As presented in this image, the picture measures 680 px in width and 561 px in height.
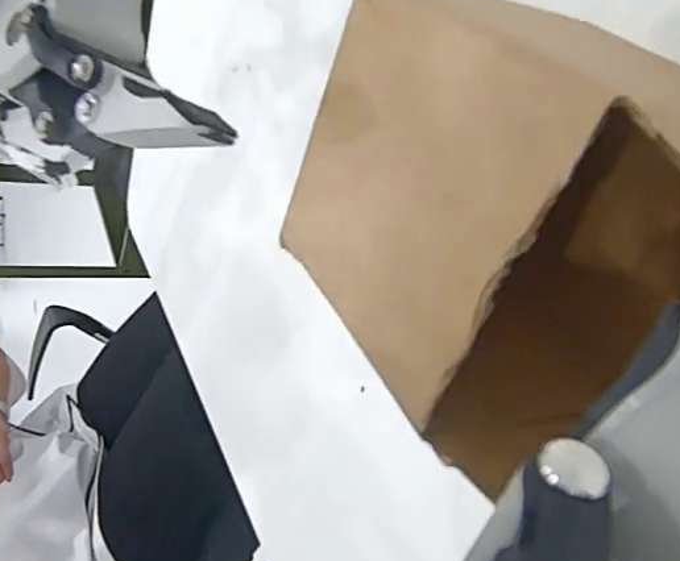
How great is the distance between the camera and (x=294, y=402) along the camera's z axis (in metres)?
0.370

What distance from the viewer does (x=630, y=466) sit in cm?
8.1

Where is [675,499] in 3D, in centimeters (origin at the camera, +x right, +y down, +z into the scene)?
(3.9, 2.5, 7.8)

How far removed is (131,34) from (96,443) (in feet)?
2.348

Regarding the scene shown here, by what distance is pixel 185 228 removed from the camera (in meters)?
0.505

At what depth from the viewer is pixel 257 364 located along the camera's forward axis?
1.338ft

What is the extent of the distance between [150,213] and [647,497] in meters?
0.548

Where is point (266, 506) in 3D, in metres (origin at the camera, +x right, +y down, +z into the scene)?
(-0.049, 0.144, 0.404)

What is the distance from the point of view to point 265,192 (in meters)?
0.382

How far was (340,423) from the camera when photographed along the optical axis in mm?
330

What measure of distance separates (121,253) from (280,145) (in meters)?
0.755

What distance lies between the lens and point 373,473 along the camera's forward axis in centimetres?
31.0

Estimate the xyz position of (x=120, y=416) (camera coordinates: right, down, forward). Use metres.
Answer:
(-0.295, 0.178, 0.808)

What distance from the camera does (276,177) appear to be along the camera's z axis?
37.0 centimetres

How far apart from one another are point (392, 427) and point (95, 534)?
2.010 feet

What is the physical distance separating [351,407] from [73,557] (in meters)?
0.632

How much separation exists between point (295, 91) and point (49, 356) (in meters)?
0.821

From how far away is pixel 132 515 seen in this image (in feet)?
2.387
